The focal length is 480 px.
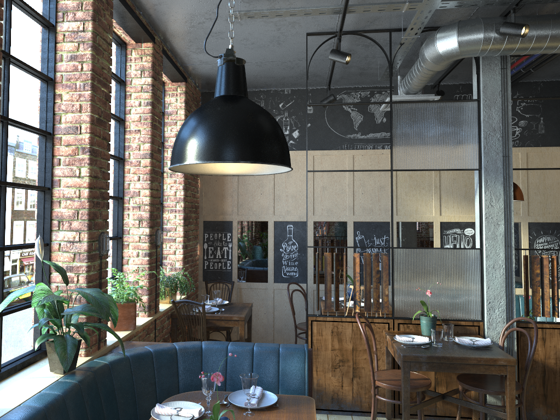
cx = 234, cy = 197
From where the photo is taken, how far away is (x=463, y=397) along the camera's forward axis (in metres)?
3.98

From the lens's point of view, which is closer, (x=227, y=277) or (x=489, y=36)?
(x=489, y=36)

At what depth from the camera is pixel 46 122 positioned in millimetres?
3001

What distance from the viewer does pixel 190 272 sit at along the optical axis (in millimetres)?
5628

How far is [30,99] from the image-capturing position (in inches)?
112

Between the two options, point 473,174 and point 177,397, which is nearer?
point 177,397

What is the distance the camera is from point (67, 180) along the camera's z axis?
298 centimetres

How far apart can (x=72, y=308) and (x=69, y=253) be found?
0.47 meters

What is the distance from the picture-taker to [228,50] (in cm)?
202

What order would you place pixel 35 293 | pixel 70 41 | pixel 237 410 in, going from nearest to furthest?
pixel 35 293 → pixel 237 410 → pixel 70 41

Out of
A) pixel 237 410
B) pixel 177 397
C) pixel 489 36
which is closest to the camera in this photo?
pixel 237 410

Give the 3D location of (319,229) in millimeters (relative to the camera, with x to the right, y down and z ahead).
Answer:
(1046, 399, 5934)

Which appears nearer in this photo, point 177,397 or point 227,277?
point 177,397

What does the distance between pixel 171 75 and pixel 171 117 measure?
49cm

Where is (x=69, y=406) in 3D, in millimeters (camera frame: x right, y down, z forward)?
(-790, 1001, 2313)

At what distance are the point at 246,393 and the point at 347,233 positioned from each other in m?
3.73

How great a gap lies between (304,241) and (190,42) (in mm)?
2772

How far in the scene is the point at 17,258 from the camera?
8.86 ft

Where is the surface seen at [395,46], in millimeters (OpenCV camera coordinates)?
(1545, -1447, 4624)

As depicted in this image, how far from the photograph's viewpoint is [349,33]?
4256 mm

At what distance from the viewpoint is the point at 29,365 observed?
108 inches

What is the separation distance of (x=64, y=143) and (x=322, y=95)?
3.84 metres

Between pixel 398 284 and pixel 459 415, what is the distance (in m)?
1.08
